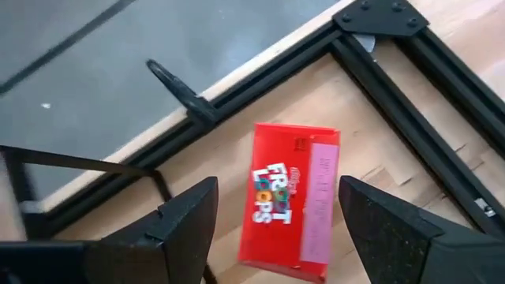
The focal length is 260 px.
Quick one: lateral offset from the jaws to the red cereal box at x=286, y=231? 0.3 cm right
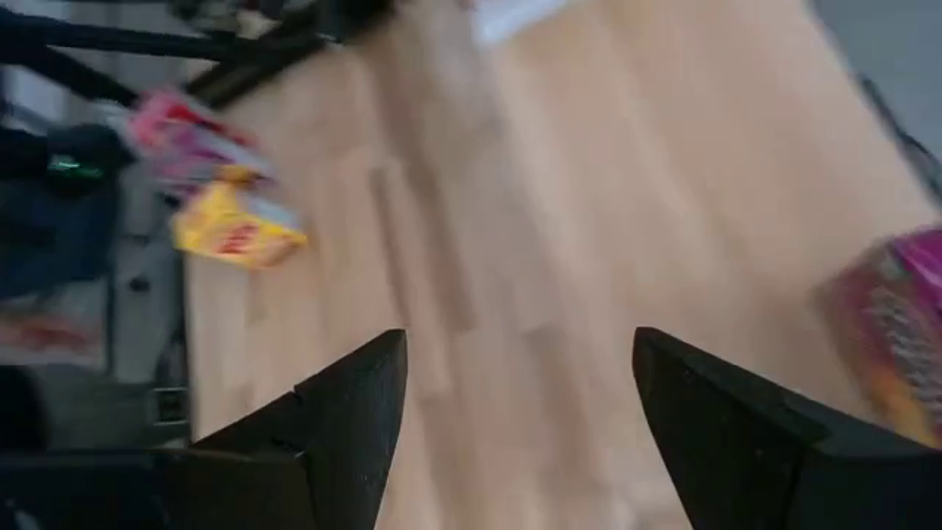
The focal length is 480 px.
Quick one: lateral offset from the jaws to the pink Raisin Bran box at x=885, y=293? 13.9 cm right
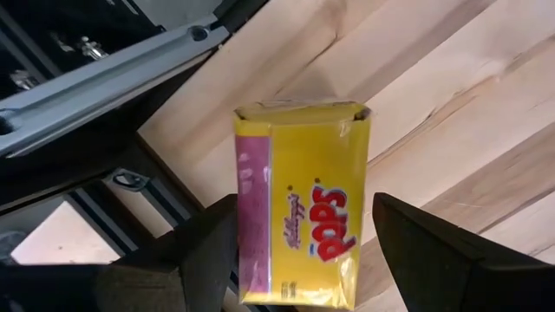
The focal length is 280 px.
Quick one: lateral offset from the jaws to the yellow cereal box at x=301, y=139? 0.5 cm left
